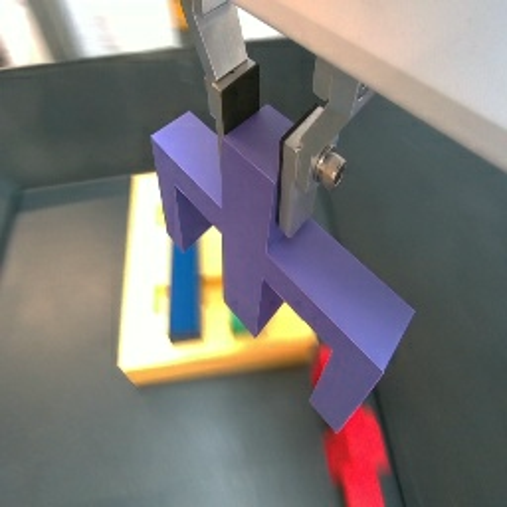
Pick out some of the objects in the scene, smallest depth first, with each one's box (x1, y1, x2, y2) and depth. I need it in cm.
- green block: [230, 313, 248, 335], 35.3 cm
- blue block: [170, 246, 200, 343], 36.1 cm
- yellow puzzle board: [117, 172, 317, 386], 36.2 cm

